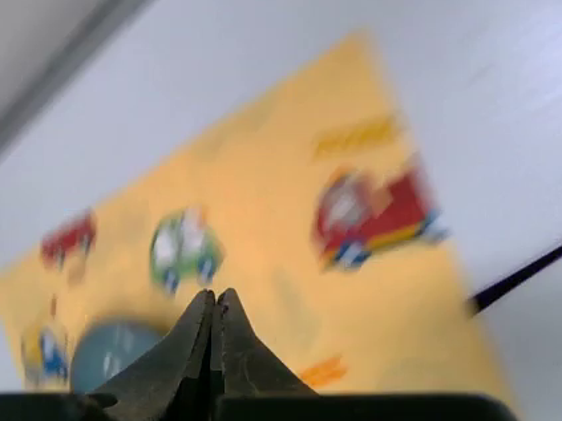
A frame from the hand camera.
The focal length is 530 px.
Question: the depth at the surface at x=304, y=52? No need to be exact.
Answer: Roughly 34cm

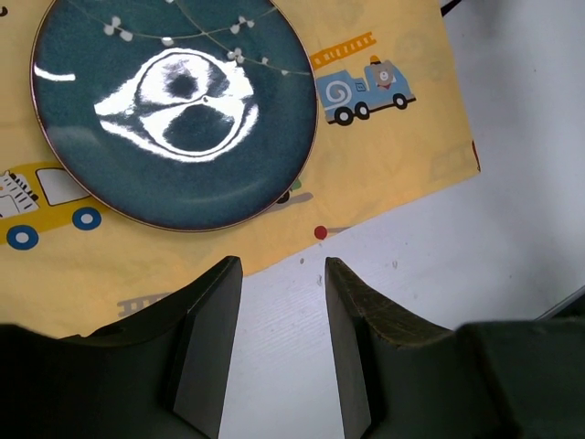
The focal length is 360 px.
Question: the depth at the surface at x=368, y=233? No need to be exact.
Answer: Roughly 37cm

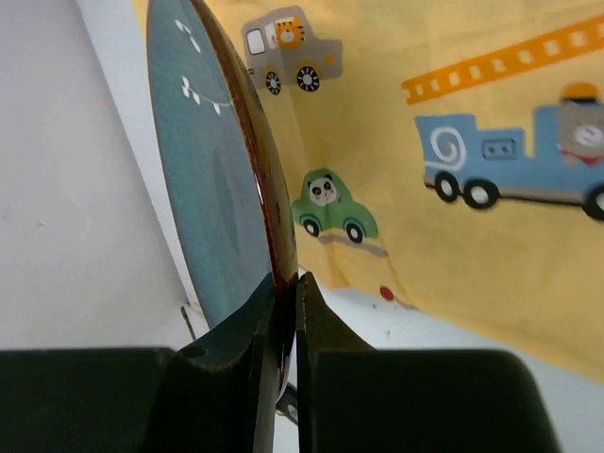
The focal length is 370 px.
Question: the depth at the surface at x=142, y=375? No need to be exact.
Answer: Roughly 3cm

